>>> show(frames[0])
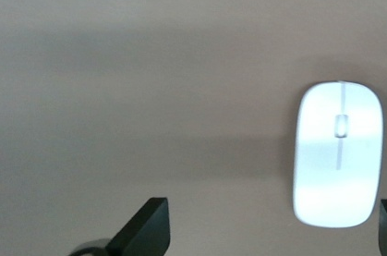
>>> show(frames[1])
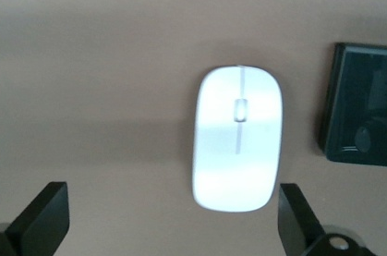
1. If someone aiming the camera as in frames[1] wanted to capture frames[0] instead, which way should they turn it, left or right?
left
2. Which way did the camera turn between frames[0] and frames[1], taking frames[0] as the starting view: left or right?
right
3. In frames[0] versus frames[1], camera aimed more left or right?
left
